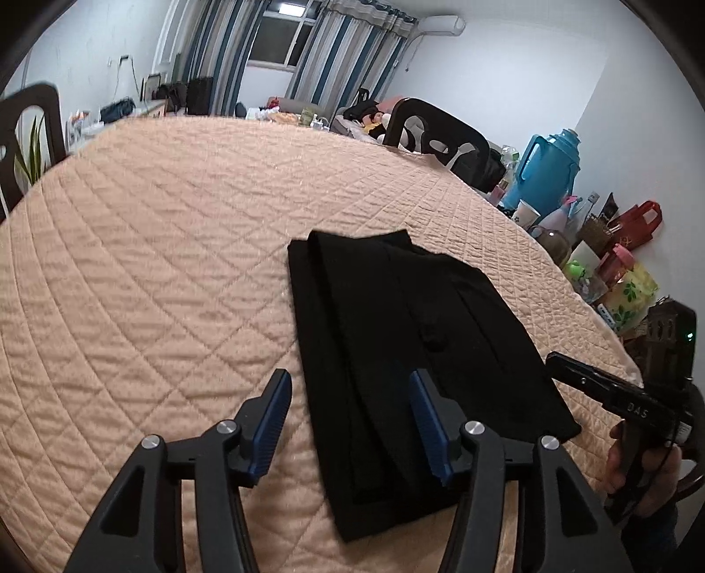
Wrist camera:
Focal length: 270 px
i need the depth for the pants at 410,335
About 15.4cm
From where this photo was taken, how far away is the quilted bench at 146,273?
About 14.7cm
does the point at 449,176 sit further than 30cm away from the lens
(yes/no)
Yes
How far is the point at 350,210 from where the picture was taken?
About 29.7cm
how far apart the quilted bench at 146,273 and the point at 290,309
About 10.7cm
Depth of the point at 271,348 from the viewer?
About 14.9cm
